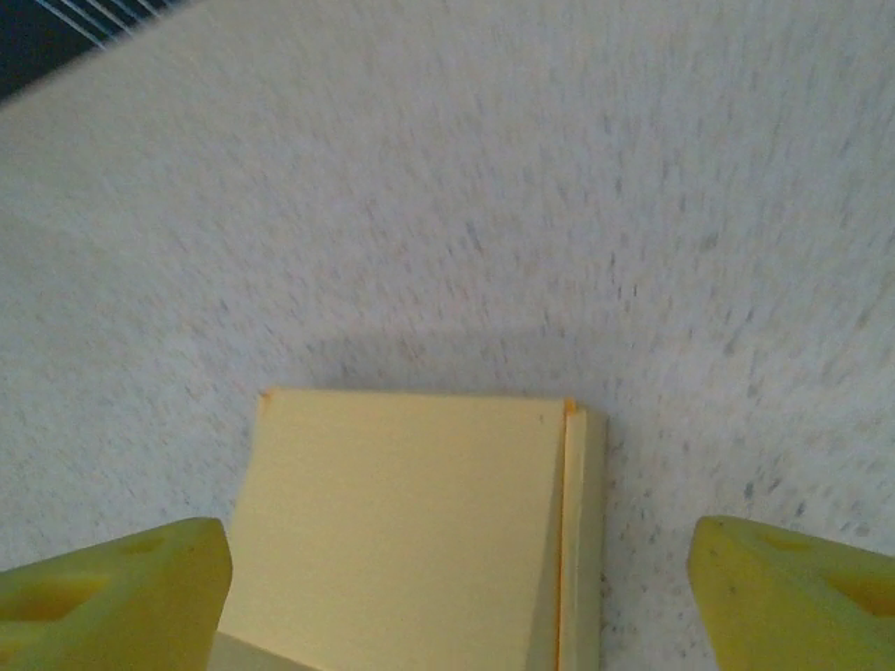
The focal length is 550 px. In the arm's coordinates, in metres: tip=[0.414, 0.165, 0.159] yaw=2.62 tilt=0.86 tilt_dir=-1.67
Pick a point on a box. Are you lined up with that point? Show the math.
Box: pixel (406, 531)
Spot straight below the gripper: (600, 525)
Offset right in the image ≈ -0.064 m
Offset up in the image ≈ -0.002 m
Image right, in the arm's axes = (cos(yaw), sin(yaw)) = (cos(2.62), sin(2.62)) = (-0.867, 0.498)
Image up, in the arm's axes = (-sin(yaw), cos(yaw)) = (-0.498, -0.867)
Move = offset right × image right + offset up × image up = -0.064 × (-0.867, 0.498) + (-0.002) × (-0.498, -0.867) = (0.056, -0.030) m
New position = tip + move = (0.414, 0.165) + (0.056, -0.030) = (0.470, 0.135) m
Length of the move = √(0.056² + (-0.030)²) = 0.064 m
Lined up (within 0.02 m)? 0.064 ≥ 0.02, so no
